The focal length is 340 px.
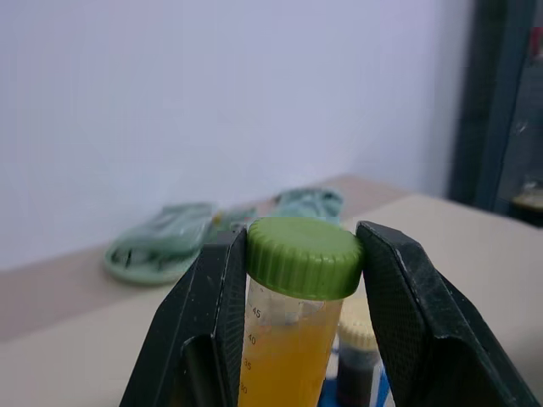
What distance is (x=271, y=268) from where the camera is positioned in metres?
0.092

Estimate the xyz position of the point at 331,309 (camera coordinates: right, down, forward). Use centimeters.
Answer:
(1.7, 3.0, 9.8)

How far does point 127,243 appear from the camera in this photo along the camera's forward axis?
1.616ft

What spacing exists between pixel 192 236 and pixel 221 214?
0.178 ft

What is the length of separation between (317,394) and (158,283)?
1.252 feet

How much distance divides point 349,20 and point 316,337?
2.782 feet

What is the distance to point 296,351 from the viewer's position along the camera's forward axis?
101 millimetres

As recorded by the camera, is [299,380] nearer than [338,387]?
Yes

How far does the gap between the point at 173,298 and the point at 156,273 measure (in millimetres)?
423

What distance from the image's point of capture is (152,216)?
62.5cm

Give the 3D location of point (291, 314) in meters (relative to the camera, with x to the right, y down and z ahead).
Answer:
(0.005, 0.031, 0.095)

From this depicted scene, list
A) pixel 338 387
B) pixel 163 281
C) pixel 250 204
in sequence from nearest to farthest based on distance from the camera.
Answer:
pixel 338 387, pixel 163 281, pixel 250 204

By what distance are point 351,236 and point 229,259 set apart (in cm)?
4.4

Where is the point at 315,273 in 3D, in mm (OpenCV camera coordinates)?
(11, 18, 88)

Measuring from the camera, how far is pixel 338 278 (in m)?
0.090

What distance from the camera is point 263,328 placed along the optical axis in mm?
101

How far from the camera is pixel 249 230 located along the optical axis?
105 mm

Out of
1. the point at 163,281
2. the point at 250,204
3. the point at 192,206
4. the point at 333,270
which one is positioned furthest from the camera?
the point at 250,204

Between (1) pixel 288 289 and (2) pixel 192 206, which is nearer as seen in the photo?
(1) pixel 288 289

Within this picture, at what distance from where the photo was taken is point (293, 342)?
0.100 m

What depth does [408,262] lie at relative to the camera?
7.4 centimetres

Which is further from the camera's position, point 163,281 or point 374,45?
point 374,45

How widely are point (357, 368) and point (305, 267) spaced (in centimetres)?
14.7
